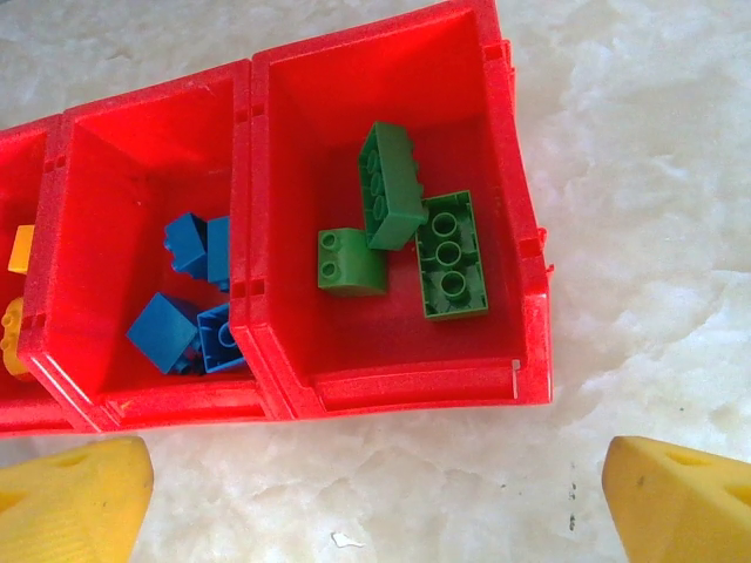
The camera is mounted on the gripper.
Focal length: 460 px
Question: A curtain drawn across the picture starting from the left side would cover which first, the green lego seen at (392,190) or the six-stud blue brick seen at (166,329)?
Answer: the six-stud blue brick

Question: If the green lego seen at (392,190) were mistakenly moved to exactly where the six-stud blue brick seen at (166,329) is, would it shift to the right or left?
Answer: left

